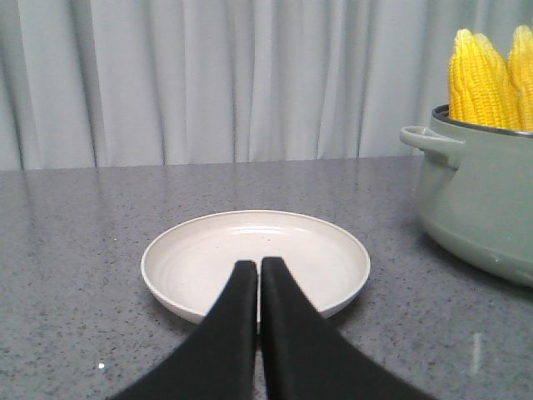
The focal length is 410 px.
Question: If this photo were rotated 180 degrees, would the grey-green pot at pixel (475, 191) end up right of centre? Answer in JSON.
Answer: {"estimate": "no"}

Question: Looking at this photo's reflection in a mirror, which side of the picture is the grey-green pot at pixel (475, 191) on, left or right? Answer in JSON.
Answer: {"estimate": "left"}

